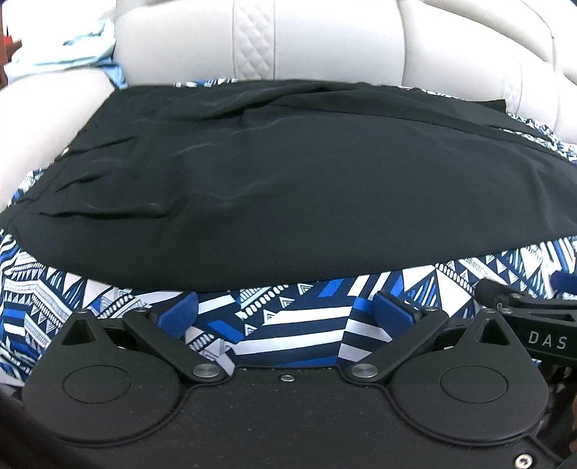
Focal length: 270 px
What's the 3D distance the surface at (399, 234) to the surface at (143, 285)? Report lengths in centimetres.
18.4 cm
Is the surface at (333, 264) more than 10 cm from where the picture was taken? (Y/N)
Y
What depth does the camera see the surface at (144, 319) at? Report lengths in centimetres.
8.4 cm
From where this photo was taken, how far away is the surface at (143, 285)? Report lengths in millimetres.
160 mm
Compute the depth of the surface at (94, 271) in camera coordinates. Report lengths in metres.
0.163 m
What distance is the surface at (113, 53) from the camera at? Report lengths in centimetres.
44.7 cm
